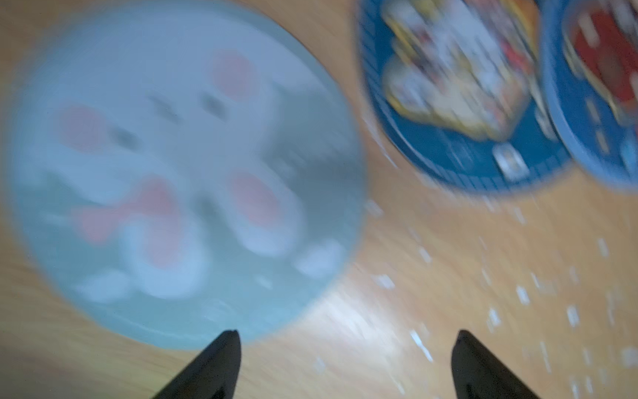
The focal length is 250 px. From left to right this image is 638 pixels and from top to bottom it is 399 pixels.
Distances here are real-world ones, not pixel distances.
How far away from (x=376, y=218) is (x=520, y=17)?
14.1cm

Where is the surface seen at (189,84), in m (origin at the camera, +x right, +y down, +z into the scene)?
(-0.067, -0.057, 0.135)

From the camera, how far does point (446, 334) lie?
171 millimetres

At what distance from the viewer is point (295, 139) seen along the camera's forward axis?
143 mm

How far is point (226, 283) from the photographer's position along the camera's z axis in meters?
0.153

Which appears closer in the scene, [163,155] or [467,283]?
[163,155]

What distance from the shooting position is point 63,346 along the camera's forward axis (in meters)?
0.154

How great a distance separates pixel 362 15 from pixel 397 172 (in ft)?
0.274

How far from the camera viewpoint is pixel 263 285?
154mm

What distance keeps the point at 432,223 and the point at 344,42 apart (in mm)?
115

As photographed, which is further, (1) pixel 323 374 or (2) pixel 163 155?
(1) pixel 323 374

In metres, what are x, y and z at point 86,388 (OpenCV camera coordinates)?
(-0.139, 0.106, 0.160)

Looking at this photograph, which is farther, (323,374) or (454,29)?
(323,374)

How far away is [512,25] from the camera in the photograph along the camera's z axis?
14.1cm

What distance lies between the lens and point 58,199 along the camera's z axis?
0.139m

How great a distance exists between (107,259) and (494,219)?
0.235 metres

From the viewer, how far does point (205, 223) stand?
0.146m

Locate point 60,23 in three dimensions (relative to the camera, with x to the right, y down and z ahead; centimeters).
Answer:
(-12.4, -7.9, 12.9)

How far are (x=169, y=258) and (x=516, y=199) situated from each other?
0.720ft

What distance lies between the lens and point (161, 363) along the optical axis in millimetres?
160

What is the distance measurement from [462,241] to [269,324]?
0.446 feet
